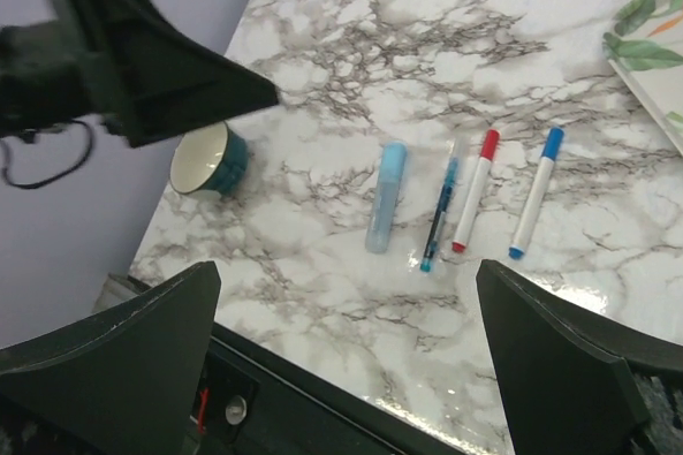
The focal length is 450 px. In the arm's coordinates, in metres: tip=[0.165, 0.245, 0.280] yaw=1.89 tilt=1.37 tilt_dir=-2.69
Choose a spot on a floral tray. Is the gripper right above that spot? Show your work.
Floral tray: pixel (667, 42)
Where the gripper would land: (543, 366)
Gap right in the image ≈ 0.150 m
Gap up in the image ≈ 0.249 m
Image right, in the arm's axes = (cos(yaw), sin(yaw)) = (cos(1.89), sin(1.89)) = (-0.314, 0.949)
Image up, in the arm's axes = (-sin(yaw), cos(yaw)) = (-0.949, -0.314)
Move = gap right × image right + gap up × image up = 0.150 × (-0.314, 0.949) + 0.249 × (-0.949, -0.314) = (-0.283, 0.064) m
New position = tip + move = (0.165, 0.245) + (-0.283, 0.064) = (-0.118, 0.309) m
Distance to move = √((-0.283)² + 0.064²) = 0.290 m
Lined up (within 0.02 m)? 0.290 ≥ 0.02, so no
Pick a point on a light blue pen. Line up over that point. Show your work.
Light blue pen: pixel (460, 145)
Where the gripper would land: (543, 366)
Gap right in the image ≈ -0.042 m
Gap up in the image ≈ 0.217 m
Image right, in the arm's axes = (cos(yaw), sin(yaw)) = (cos(1.89), sin(1.89)) = (-0.314, 0.949)
Image up, in the arm's axes = (-sin(yaw), cos(yaw)) = (-0.949, -0.314)
Move = gap right × image right + gap up × image up = -0.042 × (-0.314, 0.949) + 0.217 × (-0.949, -0.314) = (-0.193, -0.108) m
New position = tip + move = (0.165, 0.245) + (-0.193, -0.108) = (-0.028, 0.137) m
Distance to move = √((-0.193)² + (-0.108)²) = 0.221 m
Lined up already (within 0.02 m)? 0.221 ≥ 0.02, so no
